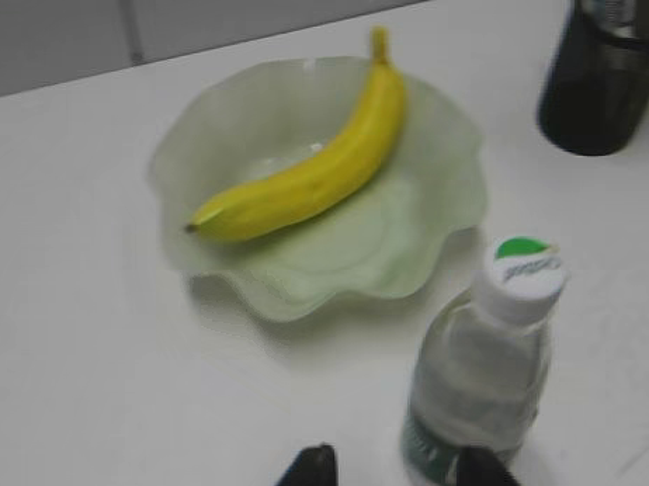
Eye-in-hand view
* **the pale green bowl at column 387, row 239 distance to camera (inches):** 18.6
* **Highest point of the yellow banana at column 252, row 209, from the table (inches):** 2.4
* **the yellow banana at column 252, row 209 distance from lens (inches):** 16.9
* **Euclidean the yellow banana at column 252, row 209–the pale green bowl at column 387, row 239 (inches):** 3.8
